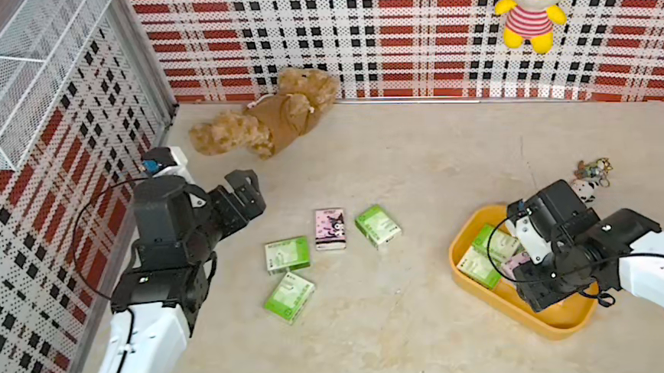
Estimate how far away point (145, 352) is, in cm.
50.6
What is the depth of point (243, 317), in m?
0.933
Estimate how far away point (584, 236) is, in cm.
61.9
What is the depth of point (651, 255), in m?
0.571
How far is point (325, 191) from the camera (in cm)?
110.3
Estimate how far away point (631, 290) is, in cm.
59.0
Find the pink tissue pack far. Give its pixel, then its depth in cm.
(330, 225), 101.2 cm
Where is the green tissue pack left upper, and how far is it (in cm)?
(289, 254), 97.3 cm
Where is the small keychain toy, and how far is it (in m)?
(600, 168), 1.105 m
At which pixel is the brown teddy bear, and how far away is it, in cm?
(301, 97), 106.9 cm
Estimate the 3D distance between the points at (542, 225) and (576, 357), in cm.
32.0
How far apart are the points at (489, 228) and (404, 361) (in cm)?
27.4
